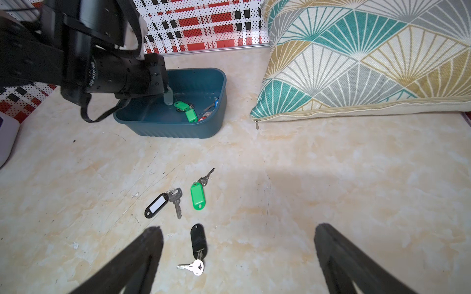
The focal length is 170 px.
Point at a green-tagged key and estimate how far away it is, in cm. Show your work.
Location: (198, 199)
Endpoints: (195, 182), (200, 209)
Span in pixels = √((200 − 195)² + (209 − 182)²) = 27 px
Actual span ≈ 4.8 cm
Distance from the camera = focal length × actual span ÷ span in pixels = 170 × 4.8 ÷ 27 = 30.2 cm
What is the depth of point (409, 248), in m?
0.225
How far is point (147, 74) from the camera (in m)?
0.298
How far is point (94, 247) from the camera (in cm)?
28.5
